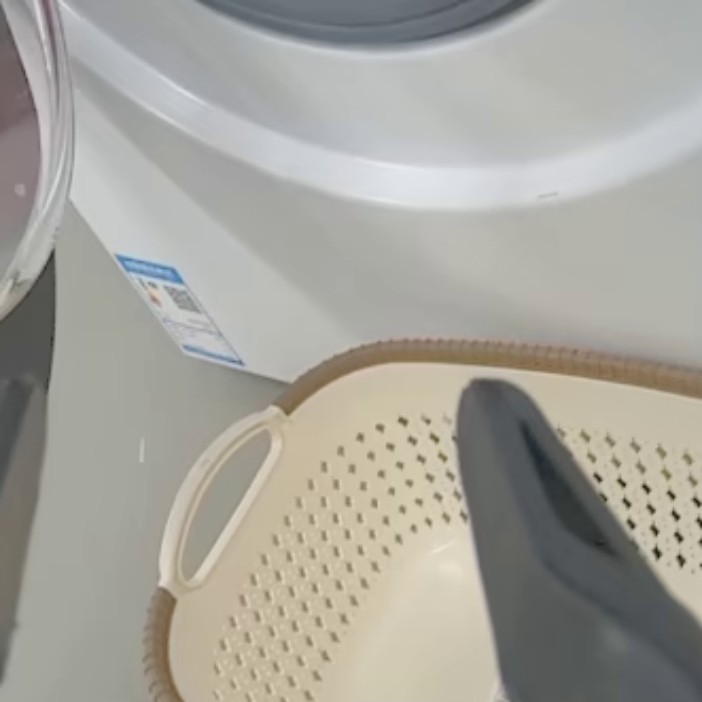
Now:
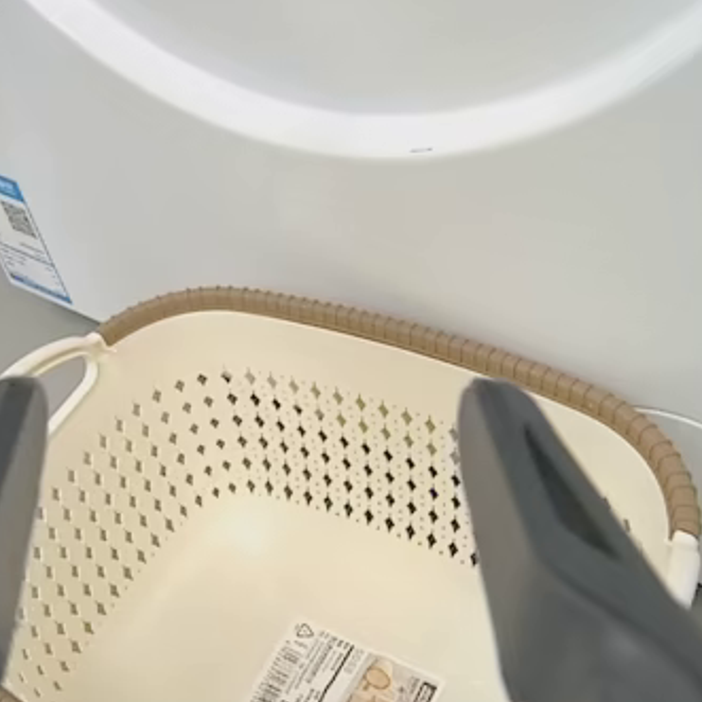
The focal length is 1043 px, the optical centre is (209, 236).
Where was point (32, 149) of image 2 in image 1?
[186, 239]
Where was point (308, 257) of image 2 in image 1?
[461, 301]
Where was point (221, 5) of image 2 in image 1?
[333, 87]
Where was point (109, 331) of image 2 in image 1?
[288, 400]
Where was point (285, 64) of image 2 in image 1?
[403, 130]
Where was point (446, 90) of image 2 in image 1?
[563, 133]
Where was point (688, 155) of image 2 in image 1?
out of view
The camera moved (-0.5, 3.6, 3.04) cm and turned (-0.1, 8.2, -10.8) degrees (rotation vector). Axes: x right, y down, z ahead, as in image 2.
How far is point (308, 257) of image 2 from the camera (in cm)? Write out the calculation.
In image 1: (461, 301)
Lens distortion: small
With the camera's turn undone = (461, 301) rotated by (0.1, -8.2, 10.8) degrees = (292, 329)
Parallax in y = 329 - 257 = 72 px
Pixels from centre = 329 - 236 = 93 px
Depth = (focal length * move down - pixels from centre * move ahead) / parallax = (1043 * 3.6 - 93 * 3.04) / 72 = (3754.8 - 282.72) / 72 = 3472.08 / 72 = 48.2 cm
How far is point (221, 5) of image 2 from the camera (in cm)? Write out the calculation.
In image 1: (333, 87)
Lens distortion: small
With the camera's turn undone = (333, 87) rotated by (0.1, -8.2, 10.8) degrees = (210, 98)
Parallax in y = 98 - 5 = 93 px
Pixels from centre = 98 - 236 = -138 px
Depth = (focal length * move down - pixels from centre * move ahead) / parallax = (1043 * 3.6 - (-138) * 3.04) / 93 = (3754.8 - (-419.52)) / 93 = 4174.32 / 93 = 44.9 cm
